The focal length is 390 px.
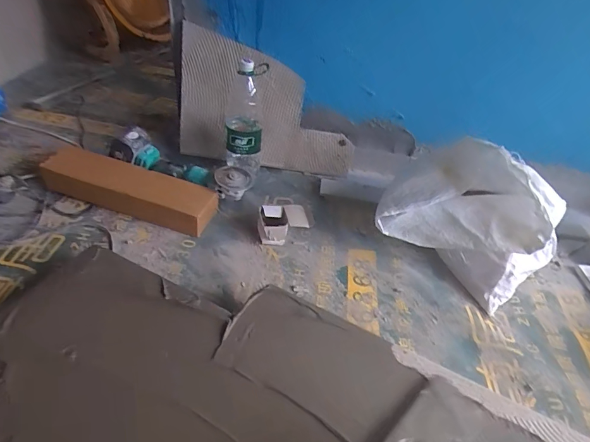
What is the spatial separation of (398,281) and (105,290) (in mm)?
597

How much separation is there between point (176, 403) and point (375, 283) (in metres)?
0.48

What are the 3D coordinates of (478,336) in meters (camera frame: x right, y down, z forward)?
(0.368, 0.233, 0.779)

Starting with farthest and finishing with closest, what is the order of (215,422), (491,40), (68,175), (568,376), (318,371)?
(491,40) → (68,175) → (568,376) → (318,371) → (215,422)

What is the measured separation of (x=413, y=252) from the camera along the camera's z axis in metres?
0.94

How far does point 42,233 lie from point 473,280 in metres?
0.94

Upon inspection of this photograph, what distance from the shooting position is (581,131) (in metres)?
1.16

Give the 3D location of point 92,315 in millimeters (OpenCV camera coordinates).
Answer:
(-337, 158, 647)

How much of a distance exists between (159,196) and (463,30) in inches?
36.08

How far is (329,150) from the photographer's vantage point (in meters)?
1.11

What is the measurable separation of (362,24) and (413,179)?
0.52m

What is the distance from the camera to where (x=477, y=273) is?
0.85 meters

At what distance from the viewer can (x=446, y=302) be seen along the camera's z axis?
0.84 m

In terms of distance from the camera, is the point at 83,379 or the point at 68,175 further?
the point at 68,175

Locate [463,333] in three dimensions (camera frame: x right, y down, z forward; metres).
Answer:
(0.343, 0.228, 0.788)

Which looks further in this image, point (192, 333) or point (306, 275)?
point (306, 275)

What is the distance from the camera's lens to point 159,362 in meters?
0.61

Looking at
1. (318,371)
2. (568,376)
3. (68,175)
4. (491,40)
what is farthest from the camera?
(491,40)

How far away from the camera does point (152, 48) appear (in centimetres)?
140.3

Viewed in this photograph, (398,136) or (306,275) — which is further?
(398,136)

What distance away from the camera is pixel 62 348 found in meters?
0.60

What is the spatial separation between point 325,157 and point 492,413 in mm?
740

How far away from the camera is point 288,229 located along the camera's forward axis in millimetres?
916
